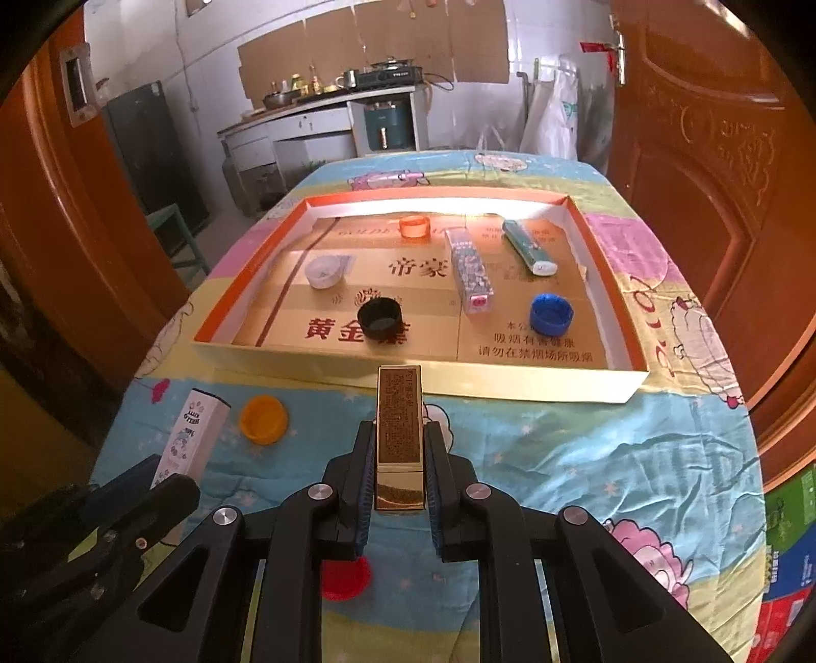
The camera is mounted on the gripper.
Would sliding the orange cap at [262, 419] leftward in the image start closing the horizontal gap to the blue cap at [551, 311]?
a. yes
b. no
b.
If a visual-servo error is the blue cap at [551, 311]'s pixel position minus the white cap at [325, 272]'s, does the x part of that error point left or right?
a. left
b. right
b.
To get the red cap at [347, 580] sharp after focusing on the black cap at [379, 320], would the focus have to move farther out?
a. no
b. yes
a.
If objects were handed over in order from the top of the image to the bottom, which of the white cap at [325, 272] or the orange cap at [262, 419] would be handed over last?
a. the white cap
b. the orange cap
b.
